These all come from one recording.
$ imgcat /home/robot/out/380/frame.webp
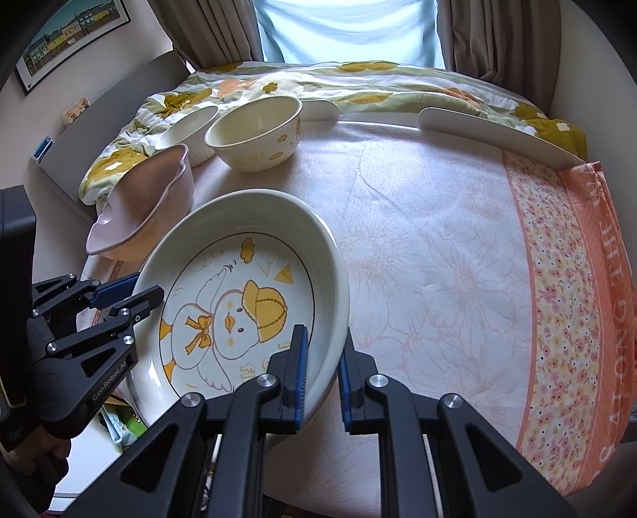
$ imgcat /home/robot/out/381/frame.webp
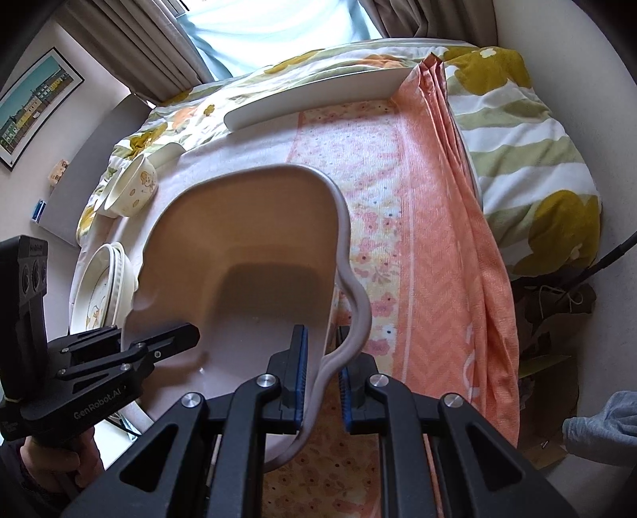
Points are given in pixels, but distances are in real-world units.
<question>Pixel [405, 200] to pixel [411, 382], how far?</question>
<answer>12.0 centimeters</answer>
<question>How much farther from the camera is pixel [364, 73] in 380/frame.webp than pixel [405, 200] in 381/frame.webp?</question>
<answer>56.8 centimeters</answer>
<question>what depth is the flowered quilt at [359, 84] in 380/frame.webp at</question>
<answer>71.1 centimeters</answer>
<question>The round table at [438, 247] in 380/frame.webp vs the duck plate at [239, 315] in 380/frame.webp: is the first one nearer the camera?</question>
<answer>nope</answer>
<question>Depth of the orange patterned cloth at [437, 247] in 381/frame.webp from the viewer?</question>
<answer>14.0 centimeters</answer>
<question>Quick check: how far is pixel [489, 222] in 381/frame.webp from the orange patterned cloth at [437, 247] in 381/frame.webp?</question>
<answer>27.6 centimeters</answer>
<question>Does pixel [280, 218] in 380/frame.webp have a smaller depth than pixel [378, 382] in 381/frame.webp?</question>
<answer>nope</answer>
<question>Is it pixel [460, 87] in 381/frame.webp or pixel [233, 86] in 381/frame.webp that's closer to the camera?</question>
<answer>pixel [460, 87] in 381/frame.webp</answer>
